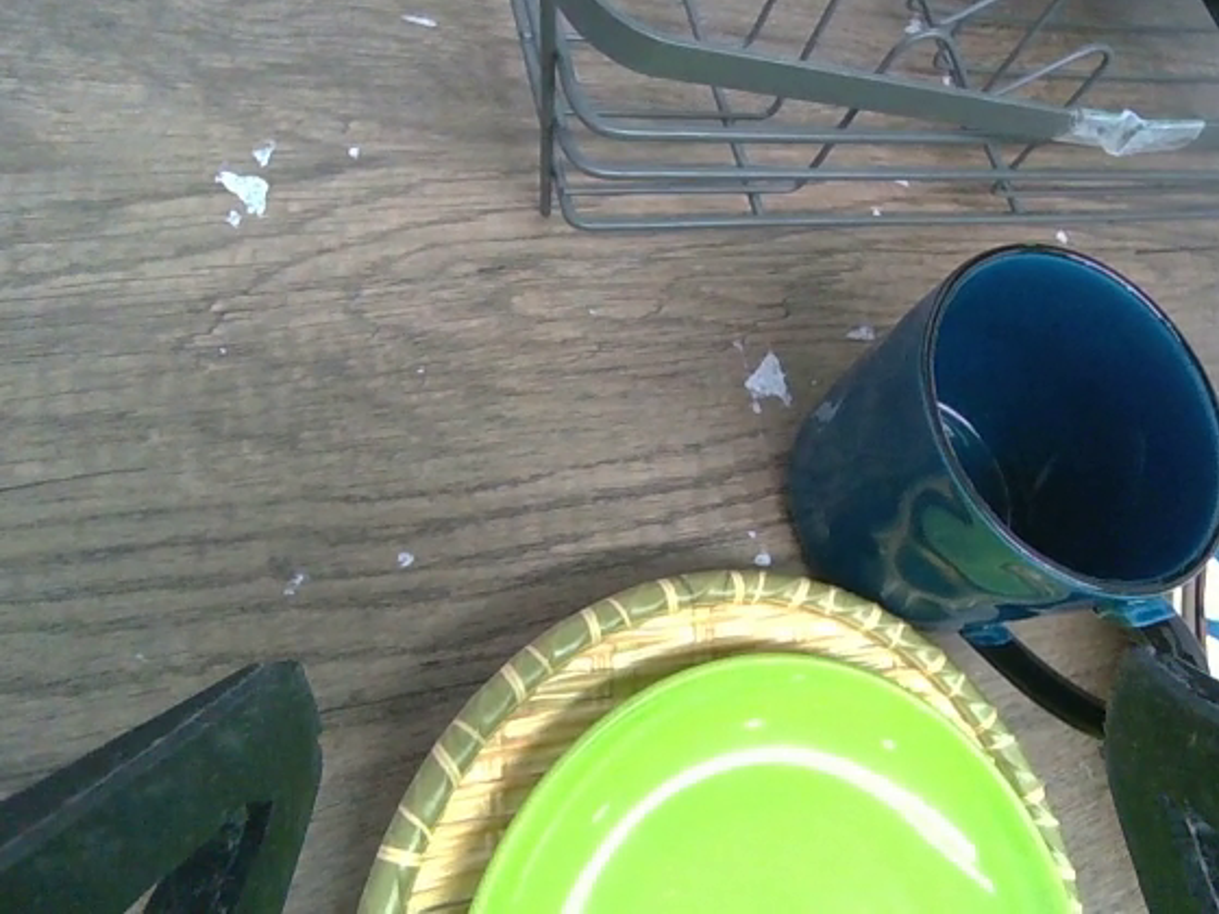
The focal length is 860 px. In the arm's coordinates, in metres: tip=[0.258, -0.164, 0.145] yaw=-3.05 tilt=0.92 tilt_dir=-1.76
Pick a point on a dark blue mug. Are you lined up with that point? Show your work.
Dark blue mug: pixel (1017, 458)
Spot straight below the gripper: (541, 755)
Error right in the picture ≈ 0.146 m
Error up in the picture ≈ 0.089 m
Picture right, in the arm's axes = (cos(yaw), sin(yaw)) = (cos(-3.05), sin(-3.05)) = (-0.996, -0.091)
Picture up, in the arm's axes = (-sin(yaw), cos(yaw)) = (0.091, -0.996)
Move = error right · picture right + error up · picture up = 0.146 · (-0.996, -0.091) + 0.089 · (0.091, -0.996) = (-0.137, -0.102) m
Goal = tip + move = (0.258, -0.164) + (-0.137, -0.102) = (0.121, -0.266) m
Distance to move = √((-0.137)² + (-0.102)²) = 0.171 m
Lined up (within 0.02 m)? 0.171 ≥ 0.02, so no
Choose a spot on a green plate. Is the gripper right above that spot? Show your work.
Green plate: pixel (771, 782)
Spot straight below the gripper: (541, 755)
Error right in the picture ≈ 0.056 m
Error up in the picture ≈ -0.006 m
Picture right, in the arm's axes = (cos(yaw), sin(yaw)) = (cos(-3.05), sin(-3.05)) = (-0.996, -0.091)
Picture up, in the arm's axes = (-sin(yaw), cos(yaw)) = (0.091, -0.996)
Move = error right · picture right + error up · picture up = 0.056 · (-0.996, -0.091) + (-0.006) · (0.091, -0.996) = (-0.056, 0.001) m
Goal = tip + move = (0.258, -0.164) + (-0.056, 0.001) = (0.202, -0.163) m
Distance to move = √((-0.056)² + 0.001²) = 0.056 m
Lined up (within 0.02 m)? 0.056 ≥ 0.02, so no
